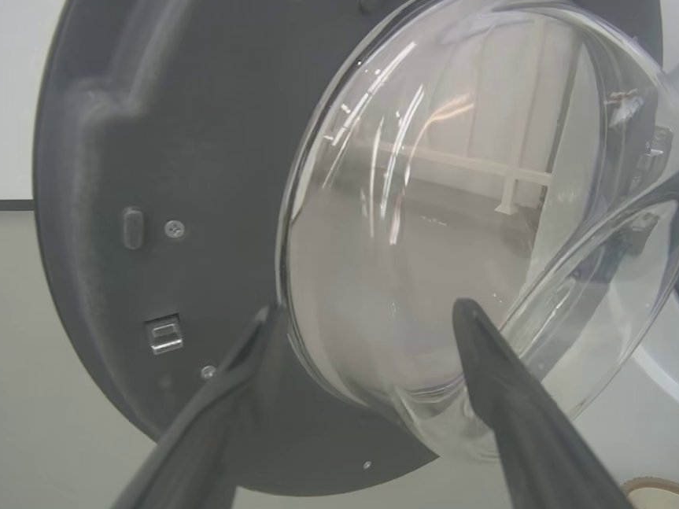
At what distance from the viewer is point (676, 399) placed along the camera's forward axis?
404mm

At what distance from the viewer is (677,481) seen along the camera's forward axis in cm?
42.5

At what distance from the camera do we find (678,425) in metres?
0.409

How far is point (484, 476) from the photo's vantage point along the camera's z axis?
1.835 feet

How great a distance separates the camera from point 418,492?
21.45 inches

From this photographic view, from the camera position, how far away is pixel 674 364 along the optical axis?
1.348 ft
